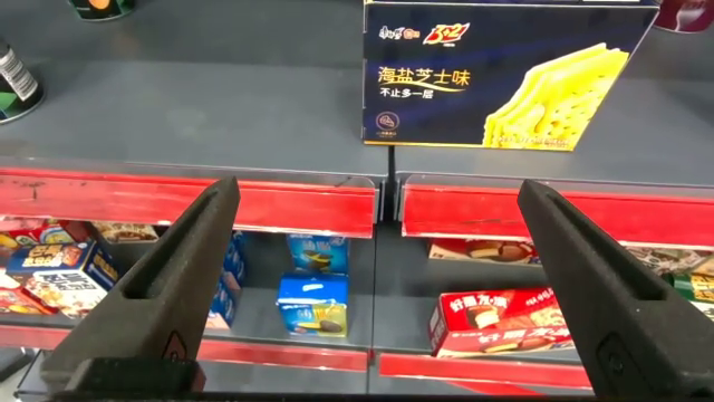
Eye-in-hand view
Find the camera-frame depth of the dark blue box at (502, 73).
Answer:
21.5 cm.
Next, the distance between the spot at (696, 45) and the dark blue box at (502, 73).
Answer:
28.7 cm.
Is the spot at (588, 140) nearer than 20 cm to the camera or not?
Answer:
No.
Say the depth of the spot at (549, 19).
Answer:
19.0 cm.
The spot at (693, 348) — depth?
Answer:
6.5 cm.
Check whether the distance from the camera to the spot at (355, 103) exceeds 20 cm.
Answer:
Yes.
